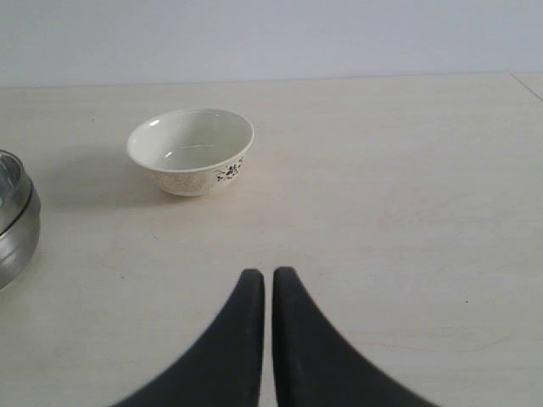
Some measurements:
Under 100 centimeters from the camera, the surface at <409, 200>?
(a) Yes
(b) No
(a) Yes
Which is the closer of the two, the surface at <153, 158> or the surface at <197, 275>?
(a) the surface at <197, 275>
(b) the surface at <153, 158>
(a) the surface at <197, 275>
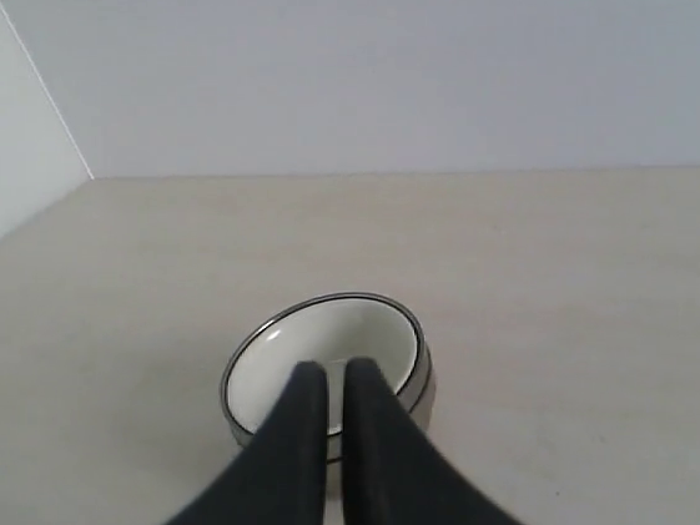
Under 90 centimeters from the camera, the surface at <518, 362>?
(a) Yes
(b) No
(a) Yes
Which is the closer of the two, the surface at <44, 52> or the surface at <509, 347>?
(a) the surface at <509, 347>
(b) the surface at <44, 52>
(a) the surface at <509, 347>
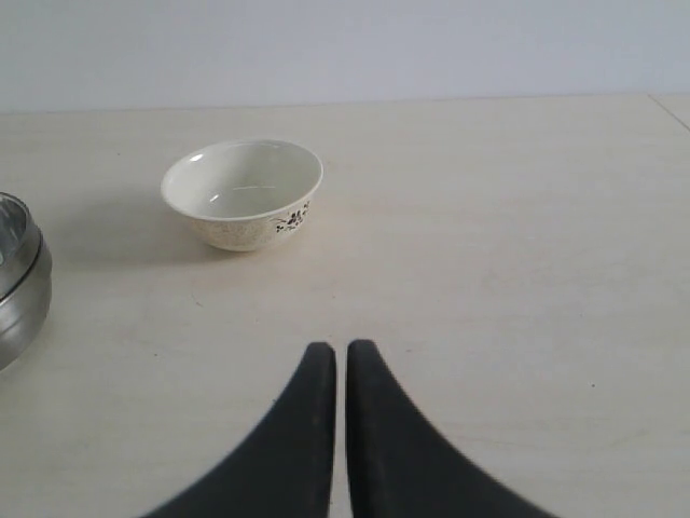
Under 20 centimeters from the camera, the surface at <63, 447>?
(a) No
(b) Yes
(a) No
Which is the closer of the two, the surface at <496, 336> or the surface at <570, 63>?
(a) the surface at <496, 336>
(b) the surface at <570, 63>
(a) the surface at <496, 336>
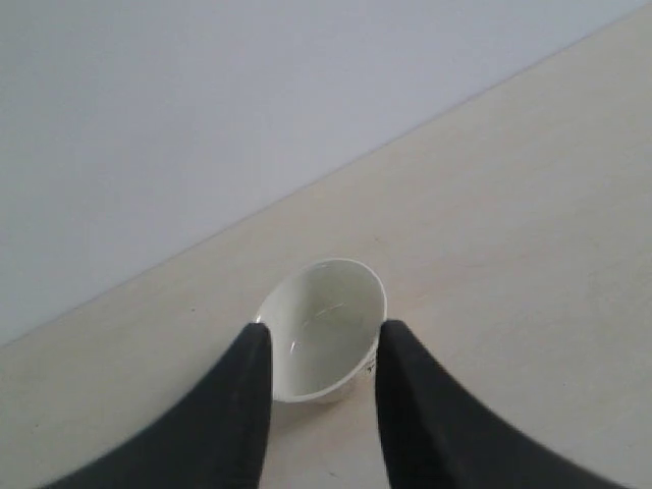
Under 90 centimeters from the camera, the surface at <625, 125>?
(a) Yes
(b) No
(a) Yes
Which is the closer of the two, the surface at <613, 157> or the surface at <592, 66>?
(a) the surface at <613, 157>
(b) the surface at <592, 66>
(a) the surface at <613, 157>
